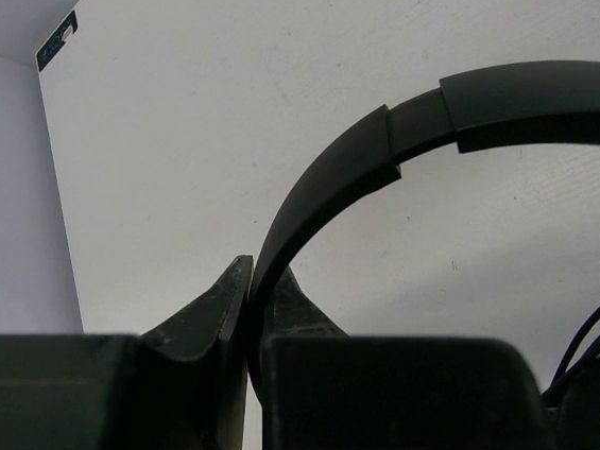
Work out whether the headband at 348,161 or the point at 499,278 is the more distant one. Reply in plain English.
That would be the point at 499,278.
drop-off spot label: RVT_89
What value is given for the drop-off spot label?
RVT_89
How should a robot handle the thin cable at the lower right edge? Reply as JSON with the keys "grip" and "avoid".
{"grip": "light", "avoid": "pulling, pinching or kinking it"}
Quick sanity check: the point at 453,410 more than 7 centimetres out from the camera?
No
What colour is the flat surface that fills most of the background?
White or off-white
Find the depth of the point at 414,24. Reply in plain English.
Looks like 30.9 centimetres.
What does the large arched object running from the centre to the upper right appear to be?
It appears to be the headband of a pair of headphones.
